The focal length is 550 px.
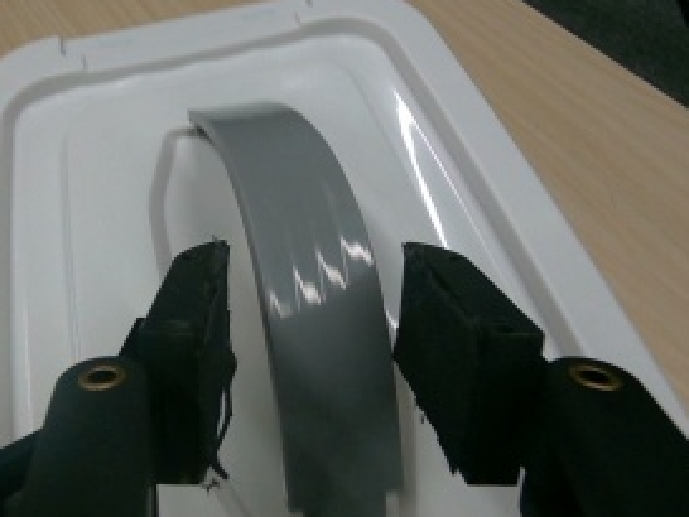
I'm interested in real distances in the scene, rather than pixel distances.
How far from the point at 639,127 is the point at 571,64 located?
0.064 m

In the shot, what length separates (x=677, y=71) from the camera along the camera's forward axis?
4.473ft

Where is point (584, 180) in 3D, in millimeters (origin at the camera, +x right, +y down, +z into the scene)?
(140, -47, 345)

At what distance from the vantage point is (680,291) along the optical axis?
1.023 feet

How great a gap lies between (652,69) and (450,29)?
46.25 inches

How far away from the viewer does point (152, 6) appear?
1.310 feet

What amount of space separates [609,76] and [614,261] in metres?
0.149

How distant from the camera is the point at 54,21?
1.263ft

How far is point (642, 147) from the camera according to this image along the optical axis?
0.363 metres

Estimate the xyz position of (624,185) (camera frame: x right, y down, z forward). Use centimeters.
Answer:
(16.3, -4.3, 34.6)

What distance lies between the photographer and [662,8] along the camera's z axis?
1.477 m

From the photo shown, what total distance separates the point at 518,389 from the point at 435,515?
185 mm

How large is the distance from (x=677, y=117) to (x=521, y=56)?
0.104m

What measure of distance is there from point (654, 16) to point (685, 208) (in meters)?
1.381

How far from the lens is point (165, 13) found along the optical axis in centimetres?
39.6

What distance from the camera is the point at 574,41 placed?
1.346 feet

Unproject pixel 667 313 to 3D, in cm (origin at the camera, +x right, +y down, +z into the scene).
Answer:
(16.3, 2.8, 30.4)

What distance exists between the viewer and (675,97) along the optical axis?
1.318 meters
